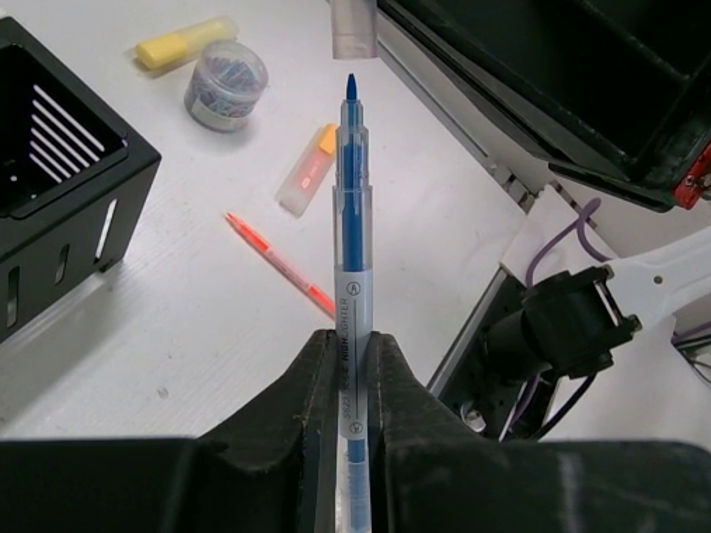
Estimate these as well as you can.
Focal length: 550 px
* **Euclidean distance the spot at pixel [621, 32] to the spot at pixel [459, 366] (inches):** 16.7
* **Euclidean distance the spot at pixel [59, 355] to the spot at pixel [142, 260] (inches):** 3.5
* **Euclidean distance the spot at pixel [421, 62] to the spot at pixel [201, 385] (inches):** 20.2
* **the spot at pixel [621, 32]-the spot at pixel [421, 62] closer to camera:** spot at pixel [621, 32]
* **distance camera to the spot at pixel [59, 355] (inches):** 14.2
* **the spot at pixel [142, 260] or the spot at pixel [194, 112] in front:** spot at pixel [142, 260]
